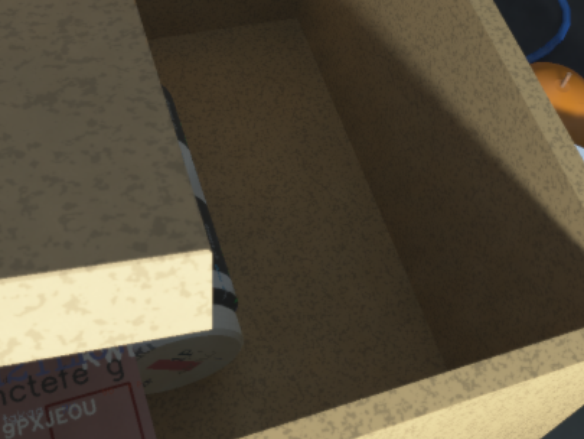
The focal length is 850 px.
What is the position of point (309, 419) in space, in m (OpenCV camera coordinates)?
(0.005, 0.054, 0.231)

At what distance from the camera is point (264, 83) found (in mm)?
499

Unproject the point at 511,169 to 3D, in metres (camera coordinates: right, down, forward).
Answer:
(0.083, -0.019, 0.317)

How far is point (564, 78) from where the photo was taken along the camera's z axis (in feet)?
1.461

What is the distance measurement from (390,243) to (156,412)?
14.8cm

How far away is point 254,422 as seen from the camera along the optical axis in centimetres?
39.9

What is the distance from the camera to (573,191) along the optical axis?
0.280 meters

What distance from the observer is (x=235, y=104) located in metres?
0.488

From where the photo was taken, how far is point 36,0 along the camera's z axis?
12.24 inches

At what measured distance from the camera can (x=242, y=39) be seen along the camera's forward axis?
51.3cm

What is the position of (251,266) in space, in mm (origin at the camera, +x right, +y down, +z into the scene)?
(-20, 24, 439)

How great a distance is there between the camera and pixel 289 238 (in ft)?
1.473

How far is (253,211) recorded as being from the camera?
45.5 centimetres
